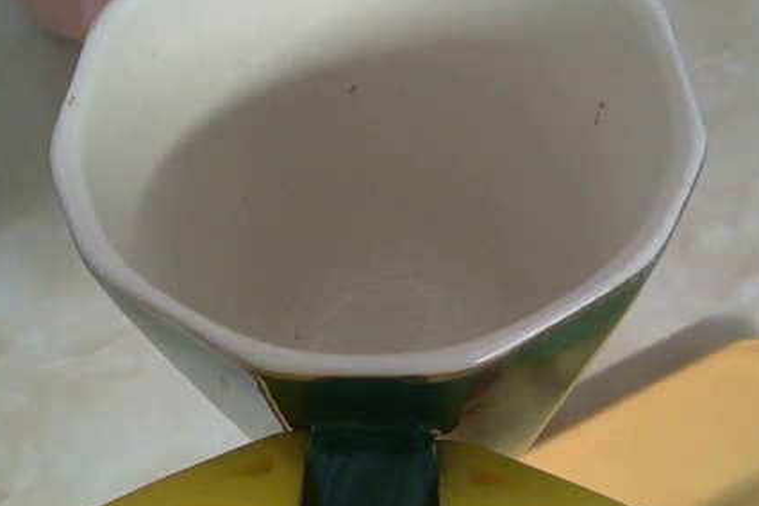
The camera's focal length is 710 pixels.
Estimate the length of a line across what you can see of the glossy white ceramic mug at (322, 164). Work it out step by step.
Real size ≈ 7.8 cm
Endpoints: (54, 146), (690, 189)
Size in the image = √((690 - 54)² + (189 - 146)²) = 637 px
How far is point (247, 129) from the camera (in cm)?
13.0
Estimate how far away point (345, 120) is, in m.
0.141
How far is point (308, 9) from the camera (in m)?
0.123
